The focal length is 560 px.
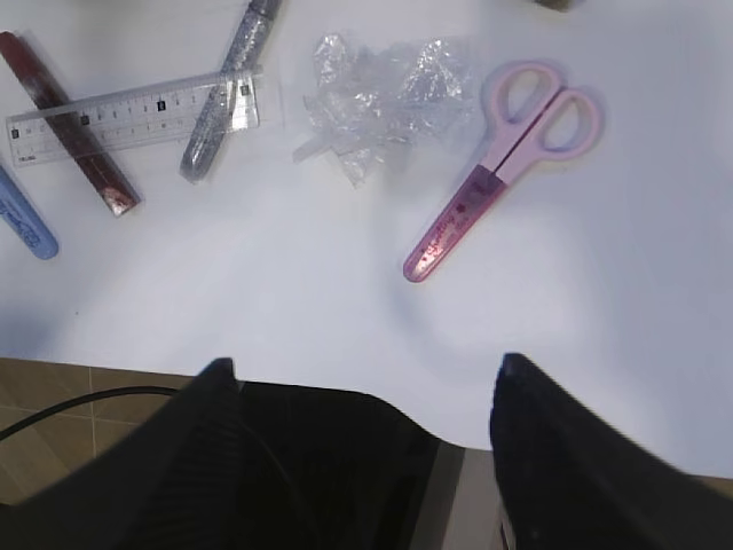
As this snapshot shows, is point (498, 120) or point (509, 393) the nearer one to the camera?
point (509, 393)

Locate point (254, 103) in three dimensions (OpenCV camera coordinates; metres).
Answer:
(-0.060, -0.079, 0.296)

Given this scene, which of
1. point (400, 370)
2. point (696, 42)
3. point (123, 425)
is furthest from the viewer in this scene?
point (123, 425)

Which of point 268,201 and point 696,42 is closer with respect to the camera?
point 696,42

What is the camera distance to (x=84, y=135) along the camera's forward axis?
0.324m

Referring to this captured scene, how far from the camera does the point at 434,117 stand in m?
0.287

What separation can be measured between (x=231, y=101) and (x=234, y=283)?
102 mm

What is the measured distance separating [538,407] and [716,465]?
239 millimetres

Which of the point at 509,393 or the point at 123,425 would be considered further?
the point at 123,425

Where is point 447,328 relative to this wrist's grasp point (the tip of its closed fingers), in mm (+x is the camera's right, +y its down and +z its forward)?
(43, 14, 177)

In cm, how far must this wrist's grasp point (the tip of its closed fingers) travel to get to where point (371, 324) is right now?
18.8

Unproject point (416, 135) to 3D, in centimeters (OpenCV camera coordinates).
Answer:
(2.4, -6.1, 29.0)

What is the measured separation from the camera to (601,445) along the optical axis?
82mm

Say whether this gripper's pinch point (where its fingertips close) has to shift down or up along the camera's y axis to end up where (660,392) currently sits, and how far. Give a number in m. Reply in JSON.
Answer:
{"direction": "down", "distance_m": 0.042}

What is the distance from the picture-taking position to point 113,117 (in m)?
0.317

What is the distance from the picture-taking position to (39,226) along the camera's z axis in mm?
351

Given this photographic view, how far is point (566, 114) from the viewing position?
270 millimetres

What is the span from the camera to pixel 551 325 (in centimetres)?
28.5

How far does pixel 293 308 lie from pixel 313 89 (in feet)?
0.398

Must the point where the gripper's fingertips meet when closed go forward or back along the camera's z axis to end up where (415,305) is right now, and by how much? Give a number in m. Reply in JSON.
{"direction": "forward", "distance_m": 0.180}

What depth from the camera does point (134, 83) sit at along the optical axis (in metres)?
0.328

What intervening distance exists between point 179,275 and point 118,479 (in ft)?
0.902

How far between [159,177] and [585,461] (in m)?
0.305

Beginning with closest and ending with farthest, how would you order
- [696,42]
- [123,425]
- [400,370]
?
[696,42]
[400,370]
[123,425]

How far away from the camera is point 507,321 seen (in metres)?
0.290

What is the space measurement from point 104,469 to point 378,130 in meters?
0.241

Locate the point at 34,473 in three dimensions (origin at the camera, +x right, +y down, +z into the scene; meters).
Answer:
(-0.797, 0.524, 1.350)
